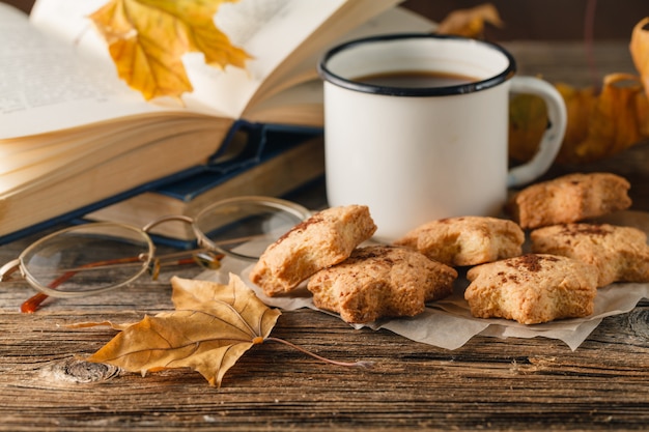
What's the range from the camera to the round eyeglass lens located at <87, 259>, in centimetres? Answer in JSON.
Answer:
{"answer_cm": 54.1}
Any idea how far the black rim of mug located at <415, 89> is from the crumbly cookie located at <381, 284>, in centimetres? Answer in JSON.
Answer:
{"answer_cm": 8.7}
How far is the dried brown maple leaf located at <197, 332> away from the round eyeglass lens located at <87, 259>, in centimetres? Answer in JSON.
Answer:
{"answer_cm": 9.2}
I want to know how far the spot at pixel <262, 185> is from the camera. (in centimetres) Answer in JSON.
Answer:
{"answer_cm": 59.5}
